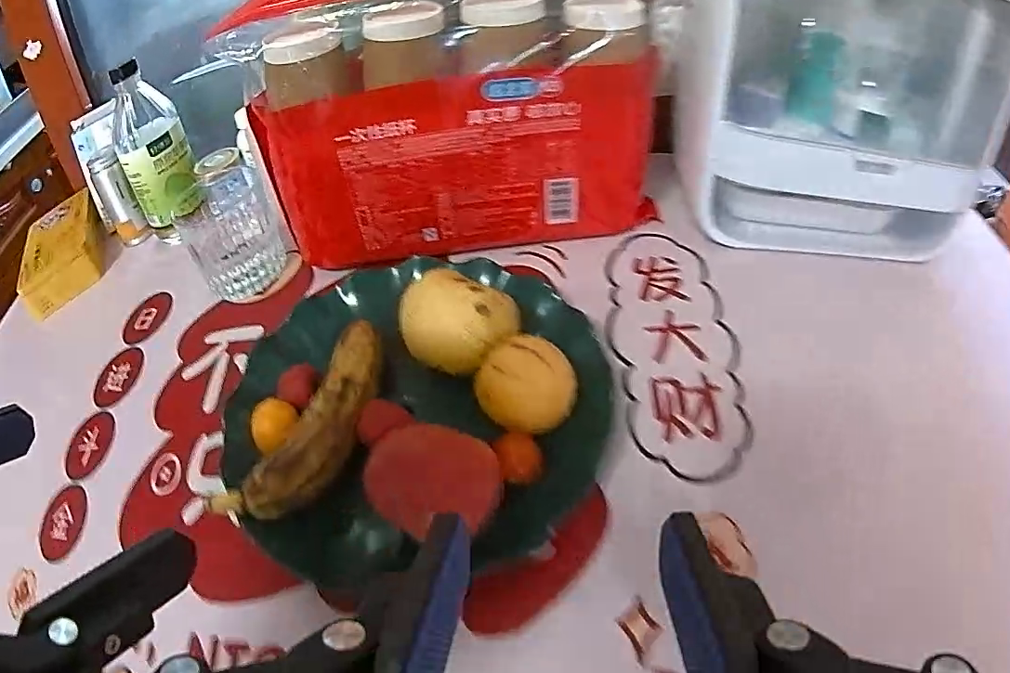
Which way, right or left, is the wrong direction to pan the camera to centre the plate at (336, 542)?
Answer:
Right.
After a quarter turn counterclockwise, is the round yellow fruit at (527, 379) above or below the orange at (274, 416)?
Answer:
Above.
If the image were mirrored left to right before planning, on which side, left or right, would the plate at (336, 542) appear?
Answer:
Right.
